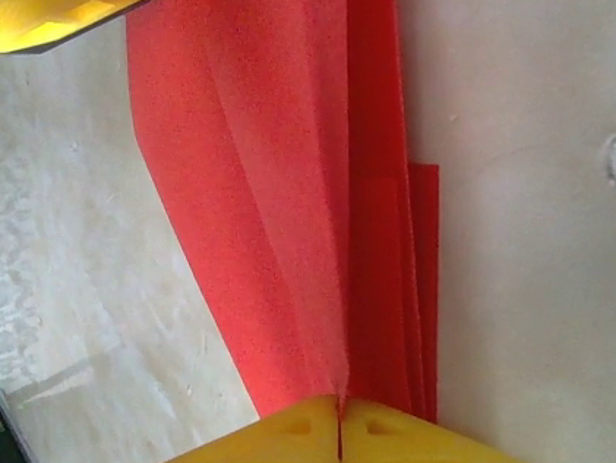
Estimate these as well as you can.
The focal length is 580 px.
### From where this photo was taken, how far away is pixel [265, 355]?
~4.6in

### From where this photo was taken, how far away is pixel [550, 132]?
~2.6in

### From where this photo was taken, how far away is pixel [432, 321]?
~3.3in

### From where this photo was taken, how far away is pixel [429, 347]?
~3.3in

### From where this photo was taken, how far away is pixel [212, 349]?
~5.5in

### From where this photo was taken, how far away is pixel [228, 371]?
~5.3in

